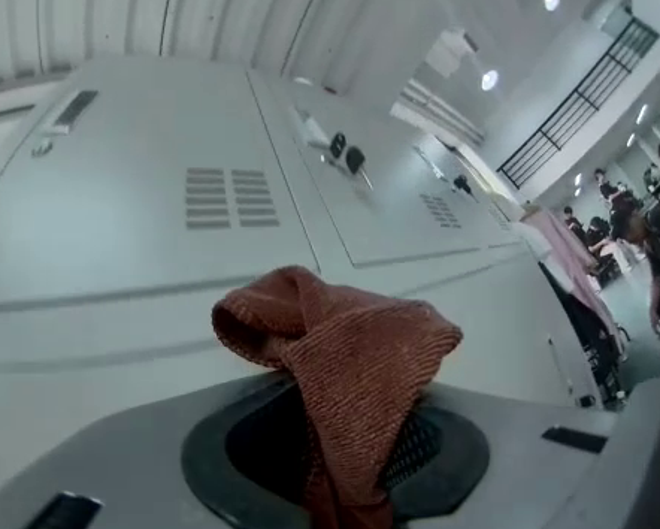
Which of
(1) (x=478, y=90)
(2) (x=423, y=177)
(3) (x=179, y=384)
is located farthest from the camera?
(1) (x=478, y=90)

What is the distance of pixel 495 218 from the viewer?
420mm

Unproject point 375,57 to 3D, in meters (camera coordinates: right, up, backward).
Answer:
(0.305, 1.347, -1.143)

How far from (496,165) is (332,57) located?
4.948m

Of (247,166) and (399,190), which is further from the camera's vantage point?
(399,190)

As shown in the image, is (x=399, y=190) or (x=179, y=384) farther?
(x=399, y=190)

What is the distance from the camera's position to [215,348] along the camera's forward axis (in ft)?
0.333

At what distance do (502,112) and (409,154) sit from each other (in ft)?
19.775

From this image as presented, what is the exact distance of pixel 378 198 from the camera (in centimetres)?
22.0

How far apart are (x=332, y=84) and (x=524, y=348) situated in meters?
1.700

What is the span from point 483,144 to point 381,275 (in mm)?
6249

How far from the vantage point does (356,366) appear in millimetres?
78

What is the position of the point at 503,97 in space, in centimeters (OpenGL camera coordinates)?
(395.1, 373.6, -364.0)

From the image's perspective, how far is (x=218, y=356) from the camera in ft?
0.321

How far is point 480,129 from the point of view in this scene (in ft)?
14.052

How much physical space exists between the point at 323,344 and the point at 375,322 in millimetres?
22

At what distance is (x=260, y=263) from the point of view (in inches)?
4.71

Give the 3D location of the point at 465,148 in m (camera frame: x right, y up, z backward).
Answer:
(3.123, 2.655, -4.420)

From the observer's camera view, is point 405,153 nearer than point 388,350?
No

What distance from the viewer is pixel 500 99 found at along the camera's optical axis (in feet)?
12.056

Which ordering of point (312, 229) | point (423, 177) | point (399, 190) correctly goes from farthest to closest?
point (423, 177) > point (399, 190) > point (312, 229)

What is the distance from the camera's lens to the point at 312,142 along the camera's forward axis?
22.8cm

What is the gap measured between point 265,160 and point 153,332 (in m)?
0.152
